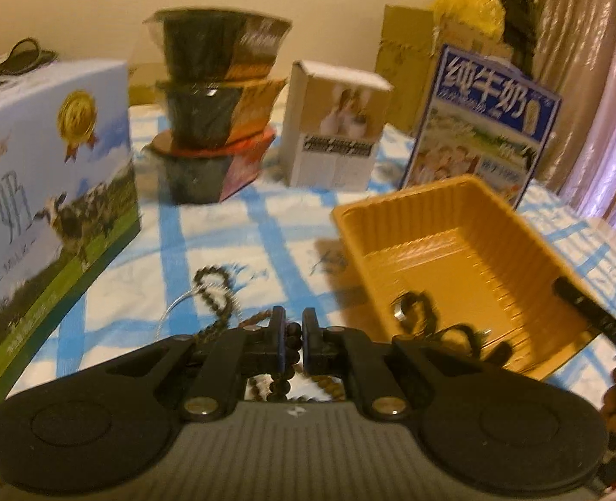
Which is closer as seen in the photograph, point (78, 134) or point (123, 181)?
point (78, 134)

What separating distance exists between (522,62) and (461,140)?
64.22 inches

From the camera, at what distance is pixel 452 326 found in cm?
28.8

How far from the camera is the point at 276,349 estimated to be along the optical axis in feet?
0.32

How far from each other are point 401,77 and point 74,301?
1007 mm

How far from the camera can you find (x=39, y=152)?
0.17 metres

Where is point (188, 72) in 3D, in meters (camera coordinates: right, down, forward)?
(-0.136, -0.203, 0.308)

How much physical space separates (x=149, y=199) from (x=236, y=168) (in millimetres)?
132

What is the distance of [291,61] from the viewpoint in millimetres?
1104

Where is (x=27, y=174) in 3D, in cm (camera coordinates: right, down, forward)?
(-20.6, -5.4, 16.3)

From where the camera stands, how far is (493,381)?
6.4 cm

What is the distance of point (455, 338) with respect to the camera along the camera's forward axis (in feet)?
0.97

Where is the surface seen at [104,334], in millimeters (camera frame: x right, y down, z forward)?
(-182, 78, 240)

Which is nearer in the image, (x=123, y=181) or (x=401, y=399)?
(x=401, y=399)

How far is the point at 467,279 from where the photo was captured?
0.36 metres

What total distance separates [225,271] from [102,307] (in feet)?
0.45

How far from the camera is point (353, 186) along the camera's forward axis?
0.52 m

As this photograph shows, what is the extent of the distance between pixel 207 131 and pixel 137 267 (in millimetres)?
183

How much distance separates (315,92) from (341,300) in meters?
0.28

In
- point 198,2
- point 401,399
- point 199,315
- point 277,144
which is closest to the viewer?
point 401,399

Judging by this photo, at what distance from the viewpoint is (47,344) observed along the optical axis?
0.21 meters

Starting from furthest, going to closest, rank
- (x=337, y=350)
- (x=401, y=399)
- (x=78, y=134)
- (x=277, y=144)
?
1. (x=277, y=144)
2. (x=78, y=134)
3. (x=337, y=350)
4. (x=401, y=399)

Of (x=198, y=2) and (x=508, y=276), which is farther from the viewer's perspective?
(x=198, y=2)
